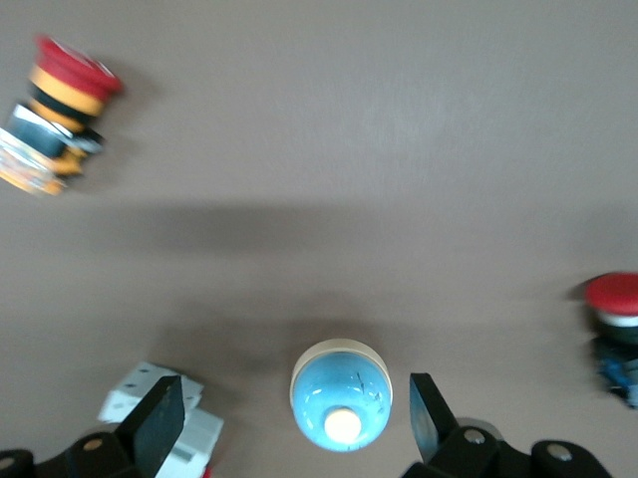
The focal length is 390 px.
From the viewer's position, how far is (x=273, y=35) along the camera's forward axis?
214 millimetres

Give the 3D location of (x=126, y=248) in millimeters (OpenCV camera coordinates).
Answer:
(-120, 5, 236)

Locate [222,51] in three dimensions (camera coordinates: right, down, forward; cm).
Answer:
(-5.5, -10.7, 21.6)

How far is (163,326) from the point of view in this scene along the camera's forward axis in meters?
0.245

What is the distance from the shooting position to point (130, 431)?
0.371 feet

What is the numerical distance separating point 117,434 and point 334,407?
0.125 metres

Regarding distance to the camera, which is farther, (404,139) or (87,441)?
(404,139)

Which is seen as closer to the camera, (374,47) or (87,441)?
(87,441)

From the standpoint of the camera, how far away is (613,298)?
0.214 m

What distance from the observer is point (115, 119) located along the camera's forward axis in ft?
0.730

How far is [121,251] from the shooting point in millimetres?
236

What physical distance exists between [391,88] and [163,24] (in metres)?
0.132

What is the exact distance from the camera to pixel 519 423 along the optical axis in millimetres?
254

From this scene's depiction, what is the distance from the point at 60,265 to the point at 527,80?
0.300 meters

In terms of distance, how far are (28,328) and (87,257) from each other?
0.210 ft

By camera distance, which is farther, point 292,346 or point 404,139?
point 292,346

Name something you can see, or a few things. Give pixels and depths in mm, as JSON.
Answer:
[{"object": "blue-domed bell", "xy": [340, 395], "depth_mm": 212}]

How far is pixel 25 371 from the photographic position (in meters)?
0.251
